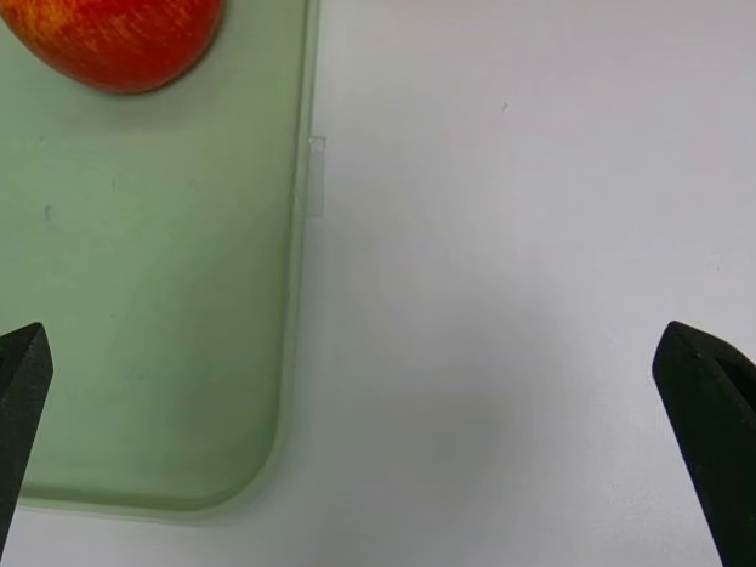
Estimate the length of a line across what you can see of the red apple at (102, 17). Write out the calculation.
True span ≈ 7.5 cm
Opposite edges: (1, 17), (221, 17)
Span in pixels = 221 - 1 = 220 px
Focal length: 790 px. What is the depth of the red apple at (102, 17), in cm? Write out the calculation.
Depth = focal length * true span / span in pixels = 790 * 7.5 / 220 = 26.9 cm
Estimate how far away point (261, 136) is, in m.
0.29
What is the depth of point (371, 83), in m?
0.28
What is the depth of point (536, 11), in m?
0.27
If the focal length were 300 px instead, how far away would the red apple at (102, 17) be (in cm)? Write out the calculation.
Depth = focal length * true span / span in pixels = 300 * 7.5 / 220 = 10.2 cm
